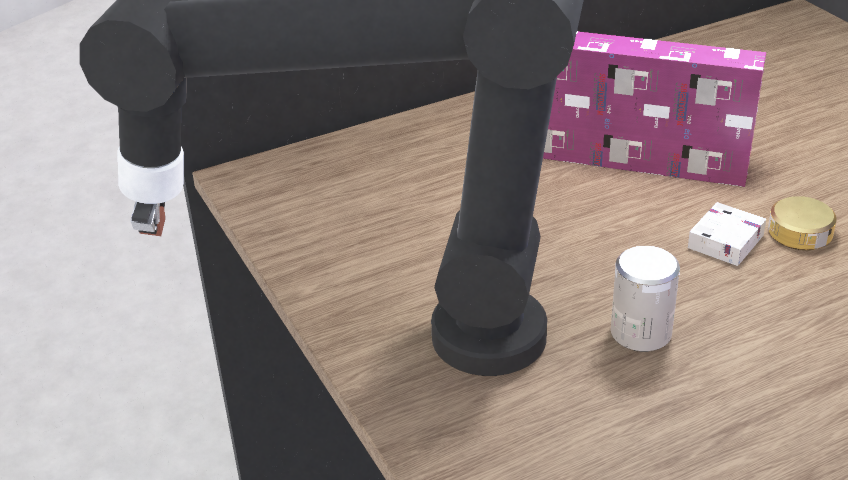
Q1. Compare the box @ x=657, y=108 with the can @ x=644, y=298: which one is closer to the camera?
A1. The can.

